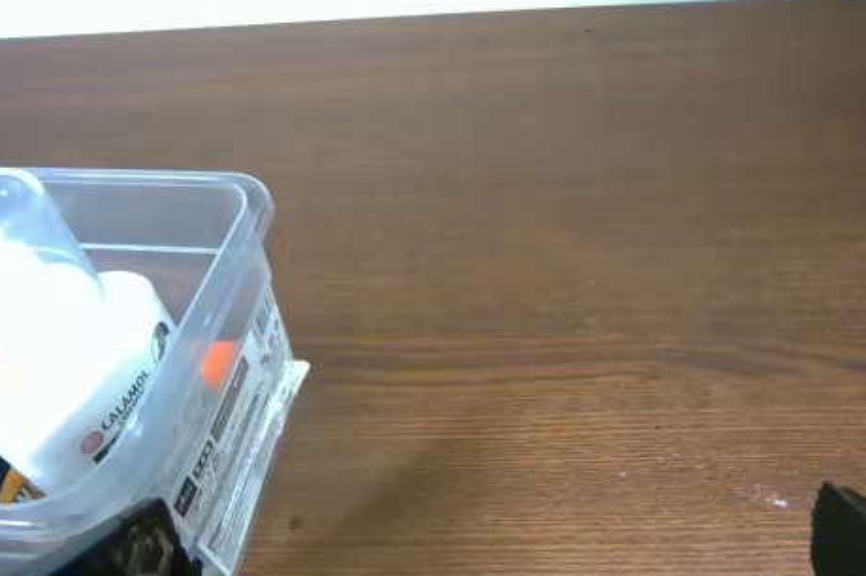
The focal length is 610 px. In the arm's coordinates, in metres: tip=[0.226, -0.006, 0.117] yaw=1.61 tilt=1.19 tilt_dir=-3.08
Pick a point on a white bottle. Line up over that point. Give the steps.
White bottle: pixel (61, 358)
Going straight down, the gripper lands: below the picture
Gap right in the picture ≈ -0.108 m
Gap up in the picture ≈ 0.058 m
Picture right, in the arm's axes = (cos(yaw), sin(yaw)) = (cos(1.61), sin(1.61)) = (-0.039, 0.999)
Picture up, in the arm's axes = (-sin(yaw), cos(yaw)) = (-0.999, -0.039)
Move = gap right * picture right + gap up * picture up = -0.108 * (-0.039, 0.999) + 0.058 * (-0.999, -0.039) = (-0.054, -0.110) m
New position = tip + move = (0.226, -0.006) + (-0.054, -0.110) = (0.172, -0.116) m
Length of the move = sqrt((-0.054)^2 + (-0.110)^2) = 0.123 m
Already lined up (within 0.02 m)? 0.123 >= 0.02, so no
